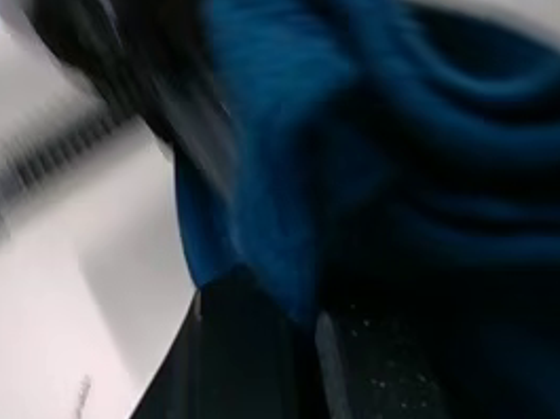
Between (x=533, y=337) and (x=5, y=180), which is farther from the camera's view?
(x=5, y=180)

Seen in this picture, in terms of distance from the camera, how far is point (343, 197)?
79 millimetres

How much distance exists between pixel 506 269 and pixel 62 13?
0.101 metres

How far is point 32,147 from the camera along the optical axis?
0.545ft

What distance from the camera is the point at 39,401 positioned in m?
0.179

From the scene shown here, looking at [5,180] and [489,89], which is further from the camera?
[5,180]

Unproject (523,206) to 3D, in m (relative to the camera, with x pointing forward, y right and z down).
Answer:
(0.085, 0.024, 0.000)

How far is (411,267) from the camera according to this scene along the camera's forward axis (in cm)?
8.2

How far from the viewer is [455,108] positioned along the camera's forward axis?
8.4 centimetres

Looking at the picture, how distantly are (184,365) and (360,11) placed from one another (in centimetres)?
4.0

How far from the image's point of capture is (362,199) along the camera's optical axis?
8.0cm

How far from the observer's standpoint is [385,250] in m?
0.081

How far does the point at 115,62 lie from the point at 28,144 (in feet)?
0.093

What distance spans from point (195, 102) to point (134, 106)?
0.091ft

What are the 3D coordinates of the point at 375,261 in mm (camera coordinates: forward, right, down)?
(81, 9, 5)

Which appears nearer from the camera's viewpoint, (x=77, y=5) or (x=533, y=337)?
(x=533, y=337)

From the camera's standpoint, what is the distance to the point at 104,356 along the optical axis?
17.7cm

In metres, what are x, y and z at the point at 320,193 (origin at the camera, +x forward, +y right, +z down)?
(0.077, 0.004, -0.001)

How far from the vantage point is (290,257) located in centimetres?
7.7

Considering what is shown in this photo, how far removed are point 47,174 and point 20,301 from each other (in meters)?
0.047
